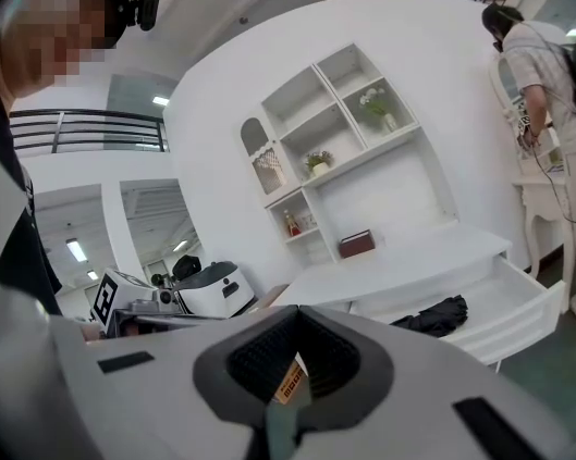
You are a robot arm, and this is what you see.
How far is the surface at (420, 162) from me, looking through this camera? A rough figure will do. Tell me briefly.
Somewhere near 77 centimeters.

Could you estimate how far the surface at (405, 274) is from the camera? A rough figure will do. Tell me briefly.
49 centimeters or so.

Range to the surface at (208, 272)? A rough figure will do. Tell me briefly.
About 123 centimeters.

What's the 3D distance the surface at (420, 162) to the surface at (156, 268)? A rough figure will do. Tell me briefly.
I get 709 centimeters.

